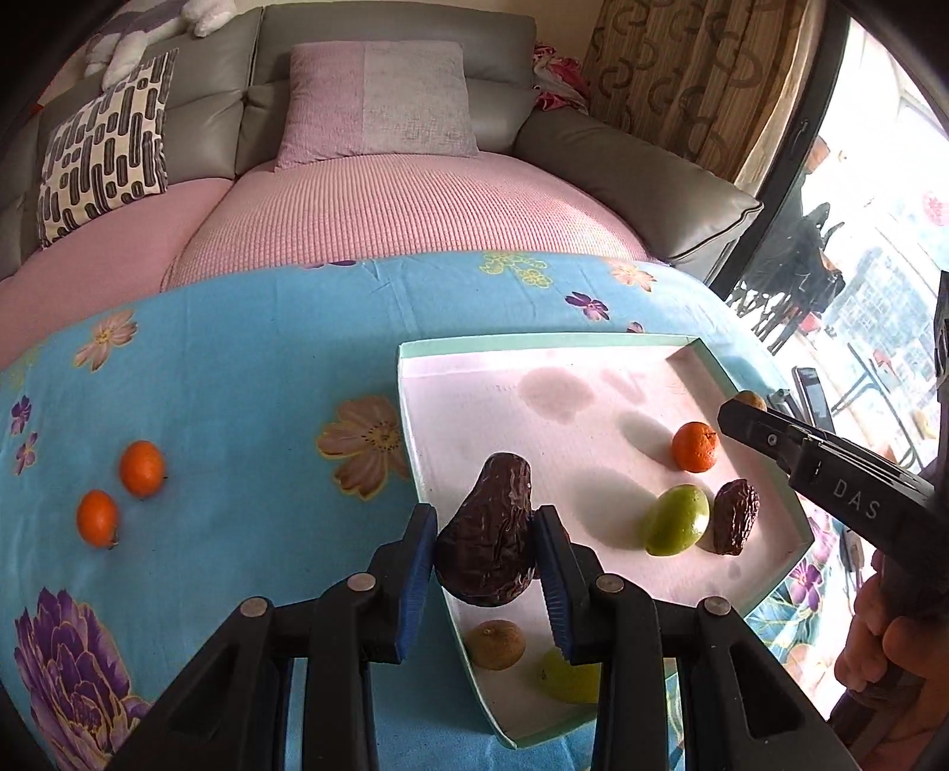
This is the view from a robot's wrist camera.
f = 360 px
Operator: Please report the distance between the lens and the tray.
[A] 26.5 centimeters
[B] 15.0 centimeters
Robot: [A]
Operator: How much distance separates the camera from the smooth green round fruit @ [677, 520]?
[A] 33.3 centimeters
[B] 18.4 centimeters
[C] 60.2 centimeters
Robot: [B]
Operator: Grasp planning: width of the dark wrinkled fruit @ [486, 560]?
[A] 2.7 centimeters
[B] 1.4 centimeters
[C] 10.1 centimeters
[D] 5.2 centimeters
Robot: [A]
